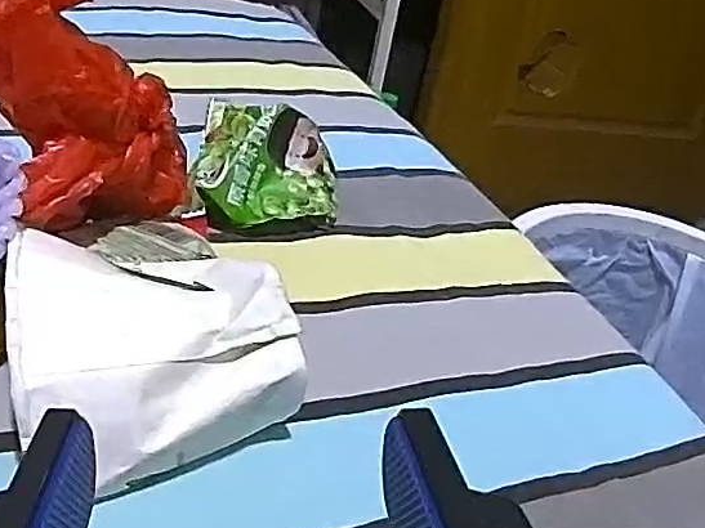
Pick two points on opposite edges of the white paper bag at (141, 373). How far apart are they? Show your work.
Real size ≈ 8.2 cm
Edge pixels: (8, 355), (302, 395)
Size in pixels = sqrt((302 - 8)^2 + (395 - 355)^2) = 297 px
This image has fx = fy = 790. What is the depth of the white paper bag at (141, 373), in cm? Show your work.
Depth = focal length * real size / size in pixels = 790 * 8.2 / 297 = 21.8 cm
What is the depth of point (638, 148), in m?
1.46
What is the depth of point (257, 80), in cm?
49.8
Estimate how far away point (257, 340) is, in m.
0.22
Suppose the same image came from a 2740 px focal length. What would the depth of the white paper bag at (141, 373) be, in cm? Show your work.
Depth = focal length * real size / size in pixels = 2740 * 8.2 / 297 = 75.6 cm
